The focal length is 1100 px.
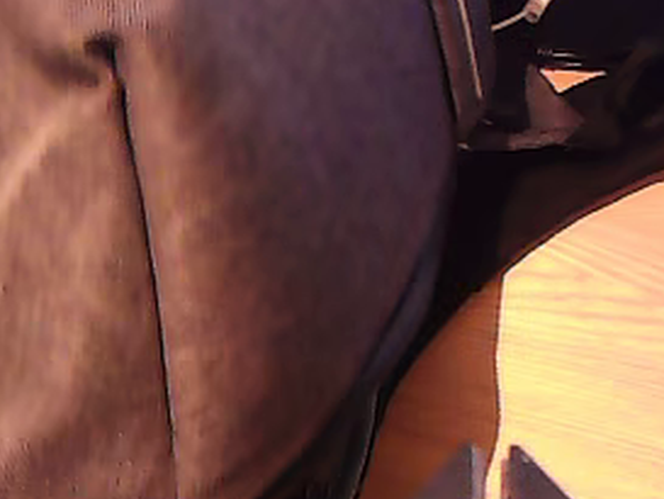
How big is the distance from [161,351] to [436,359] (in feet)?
0.730

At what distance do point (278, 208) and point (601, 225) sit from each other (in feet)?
0.933

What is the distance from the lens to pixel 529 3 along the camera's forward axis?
606mm

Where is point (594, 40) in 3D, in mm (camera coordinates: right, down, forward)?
(145, -116, 596)

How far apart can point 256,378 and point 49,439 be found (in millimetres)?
54

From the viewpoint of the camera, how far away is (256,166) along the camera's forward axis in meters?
0.291

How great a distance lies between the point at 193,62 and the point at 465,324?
0.869ft

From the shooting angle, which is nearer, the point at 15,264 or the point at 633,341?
the point at 15,264

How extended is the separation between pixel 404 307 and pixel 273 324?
0.085 metres

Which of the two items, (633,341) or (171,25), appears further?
(633,341)

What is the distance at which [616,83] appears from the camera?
0.569 m

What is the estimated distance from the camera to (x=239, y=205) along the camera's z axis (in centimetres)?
28.7

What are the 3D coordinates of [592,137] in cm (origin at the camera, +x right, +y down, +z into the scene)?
(13.2, -5.7, 54.9)

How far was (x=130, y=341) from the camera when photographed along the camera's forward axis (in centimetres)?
28.7

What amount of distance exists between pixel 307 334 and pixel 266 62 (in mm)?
78

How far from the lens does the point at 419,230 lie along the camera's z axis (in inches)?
14.57

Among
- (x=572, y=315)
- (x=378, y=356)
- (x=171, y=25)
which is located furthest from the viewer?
(x=572, y=315)

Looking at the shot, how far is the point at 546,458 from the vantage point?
459 millimetres

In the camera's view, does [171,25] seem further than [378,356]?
No

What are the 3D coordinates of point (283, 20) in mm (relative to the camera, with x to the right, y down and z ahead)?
(-13, -61, 298)

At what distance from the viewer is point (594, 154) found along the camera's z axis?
0.553 meters

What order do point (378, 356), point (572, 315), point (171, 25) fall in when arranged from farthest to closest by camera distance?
1. point (572, 315)
2. point (378, 356)
3. point (171, 25)

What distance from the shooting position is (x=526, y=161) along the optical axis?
1.810 feet
